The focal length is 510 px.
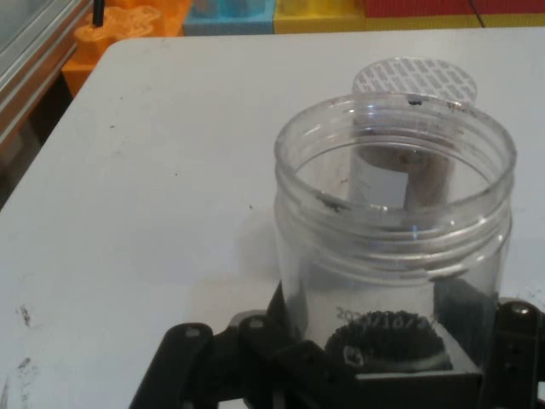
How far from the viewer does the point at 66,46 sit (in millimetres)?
762

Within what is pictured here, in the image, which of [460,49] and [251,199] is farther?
[460,49]

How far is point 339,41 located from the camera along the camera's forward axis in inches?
22.26

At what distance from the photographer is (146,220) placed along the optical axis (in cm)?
38.0

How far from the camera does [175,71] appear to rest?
538mm

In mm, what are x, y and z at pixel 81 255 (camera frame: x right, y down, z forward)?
(-133, 36, 358)

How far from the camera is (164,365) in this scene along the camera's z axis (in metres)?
0.115

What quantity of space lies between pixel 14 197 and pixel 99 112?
4.77 inches

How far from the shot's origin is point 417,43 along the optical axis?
1.809ft

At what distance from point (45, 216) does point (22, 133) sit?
470 millimetres

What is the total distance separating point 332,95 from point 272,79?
0.068 m

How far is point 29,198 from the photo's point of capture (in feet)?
1.325

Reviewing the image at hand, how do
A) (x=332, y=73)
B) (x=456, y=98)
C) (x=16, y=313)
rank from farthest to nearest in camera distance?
(x=332, y=73), (x=16, y=313), (x=456, y=98)

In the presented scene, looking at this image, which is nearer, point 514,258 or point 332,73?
point 514,258

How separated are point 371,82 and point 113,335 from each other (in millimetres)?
209

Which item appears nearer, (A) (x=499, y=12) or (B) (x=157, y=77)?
(B) (x=157, y=77)

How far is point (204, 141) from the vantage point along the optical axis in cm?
44.8

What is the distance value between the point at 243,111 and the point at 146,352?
0.252 meters

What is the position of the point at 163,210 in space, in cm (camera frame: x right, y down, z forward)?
(-8.3, 0.5, 38.7)

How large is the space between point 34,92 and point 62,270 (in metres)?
0.431

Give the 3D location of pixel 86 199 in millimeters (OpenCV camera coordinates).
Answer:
(-145, -3, 399)

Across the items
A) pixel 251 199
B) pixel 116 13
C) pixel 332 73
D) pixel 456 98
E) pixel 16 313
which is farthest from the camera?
pixel 116 13

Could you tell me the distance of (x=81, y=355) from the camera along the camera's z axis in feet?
0.987
